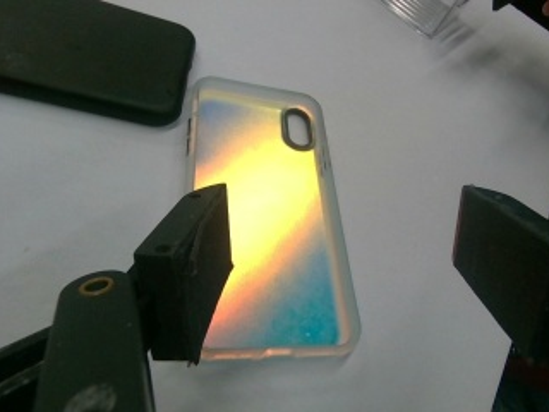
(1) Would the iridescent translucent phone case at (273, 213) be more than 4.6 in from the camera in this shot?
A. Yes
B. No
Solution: A
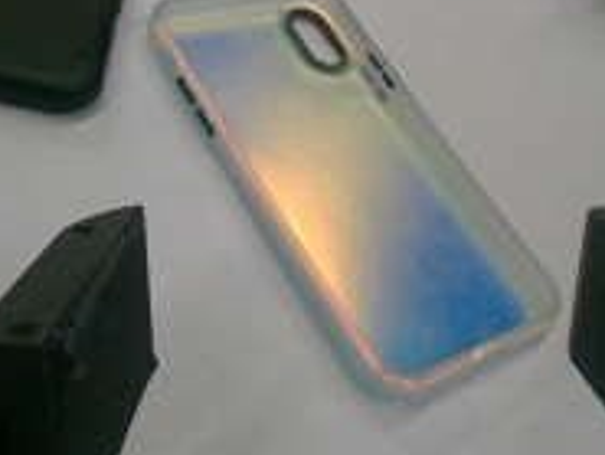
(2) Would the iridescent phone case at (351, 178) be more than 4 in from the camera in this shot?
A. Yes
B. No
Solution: A
